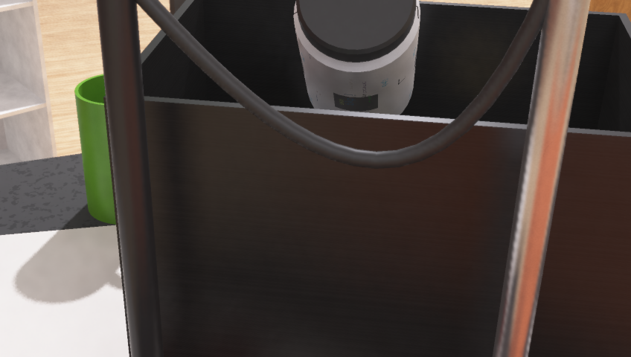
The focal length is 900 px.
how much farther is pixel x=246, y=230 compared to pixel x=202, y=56 ~9.2 centimetres
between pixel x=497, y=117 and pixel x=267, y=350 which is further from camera pixel x=497, y=117
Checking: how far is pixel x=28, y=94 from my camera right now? ~194.4 centimetres
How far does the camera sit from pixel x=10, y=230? ~76.3 centimetres
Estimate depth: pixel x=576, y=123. ~64.9 centimetres
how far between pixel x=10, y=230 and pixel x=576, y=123 ~47.1 centimetres
